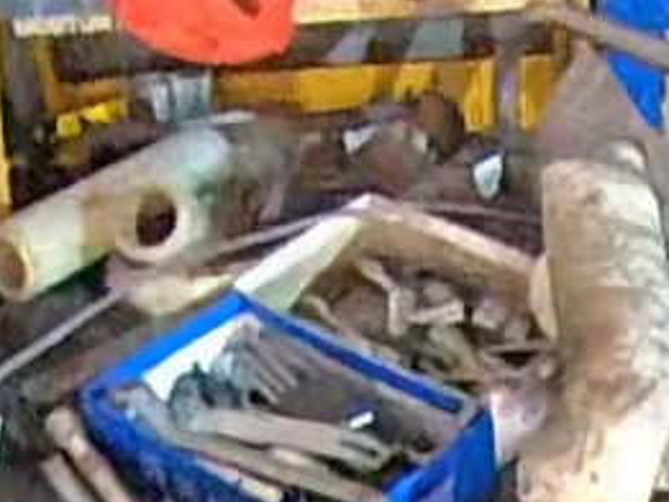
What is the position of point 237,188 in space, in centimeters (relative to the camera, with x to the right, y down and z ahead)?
(-13.5, -8.8, 205.6)

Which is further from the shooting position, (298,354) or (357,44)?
(357,44)

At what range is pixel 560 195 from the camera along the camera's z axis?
91.5 centimetres

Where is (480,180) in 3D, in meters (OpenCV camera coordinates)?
(0.117, -0.057, 1.167)

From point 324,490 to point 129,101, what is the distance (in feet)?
4.480

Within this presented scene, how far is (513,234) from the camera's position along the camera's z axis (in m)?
1.006

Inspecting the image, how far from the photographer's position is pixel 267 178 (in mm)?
2082

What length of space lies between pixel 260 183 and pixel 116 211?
15.27 inches

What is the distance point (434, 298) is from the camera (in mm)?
979

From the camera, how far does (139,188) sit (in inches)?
68.20

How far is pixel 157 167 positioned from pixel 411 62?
1.442 ft

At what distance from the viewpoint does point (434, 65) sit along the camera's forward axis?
2.039 m

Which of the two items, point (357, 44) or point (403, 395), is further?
point (357, 44)

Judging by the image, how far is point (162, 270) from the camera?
5.763 feet

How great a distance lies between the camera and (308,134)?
206.2cm

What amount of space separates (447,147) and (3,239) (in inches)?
28.99

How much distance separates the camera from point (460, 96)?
82.94 inches

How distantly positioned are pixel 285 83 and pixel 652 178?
117.3 cm

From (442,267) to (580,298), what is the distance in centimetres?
19.0

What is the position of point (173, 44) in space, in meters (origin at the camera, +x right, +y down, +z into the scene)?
(-0.193, -0.248, 1.777)
